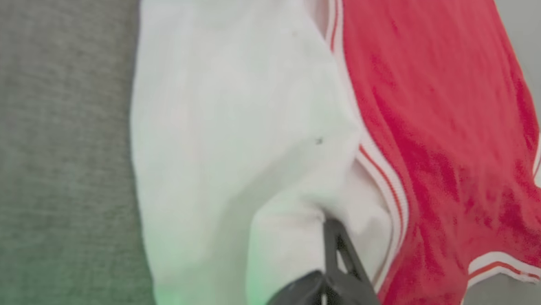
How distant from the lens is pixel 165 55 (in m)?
0.105

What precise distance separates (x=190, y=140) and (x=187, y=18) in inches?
1.47

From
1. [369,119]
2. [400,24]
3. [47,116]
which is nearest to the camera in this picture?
[47,116]

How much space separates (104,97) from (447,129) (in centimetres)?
15.6

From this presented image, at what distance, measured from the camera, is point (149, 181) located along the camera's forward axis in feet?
0.322

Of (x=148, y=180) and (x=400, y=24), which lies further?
(x=400, y=24)

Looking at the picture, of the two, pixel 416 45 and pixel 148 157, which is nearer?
pixel 148 157

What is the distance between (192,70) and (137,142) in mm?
26

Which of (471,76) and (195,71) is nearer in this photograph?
(195,71)

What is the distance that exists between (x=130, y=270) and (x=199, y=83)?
5.6 centimetres

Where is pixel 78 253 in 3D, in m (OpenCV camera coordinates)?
(-0.048, 0.026, 0.092)

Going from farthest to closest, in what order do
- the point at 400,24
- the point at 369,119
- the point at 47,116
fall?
the point at 400,24 > the point at 369,119 > the point at 47,116

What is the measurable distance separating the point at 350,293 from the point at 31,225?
0.253 feet

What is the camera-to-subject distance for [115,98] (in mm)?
100

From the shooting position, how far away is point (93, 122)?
0.097 m

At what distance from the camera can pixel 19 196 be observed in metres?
0.087

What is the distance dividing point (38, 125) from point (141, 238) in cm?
3.8

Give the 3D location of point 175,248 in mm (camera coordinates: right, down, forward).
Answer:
(-26, 27, 97)

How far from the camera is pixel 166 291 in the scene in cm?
9.7

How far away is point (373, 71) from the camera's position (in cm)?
15.5

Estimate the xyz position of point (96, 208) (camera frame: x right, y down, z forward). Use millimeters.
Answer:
(-45, 15, 95)

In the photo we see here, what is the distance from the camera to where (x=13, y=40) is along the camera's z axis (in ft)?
0.302

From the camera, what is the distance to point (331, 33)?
131 mm
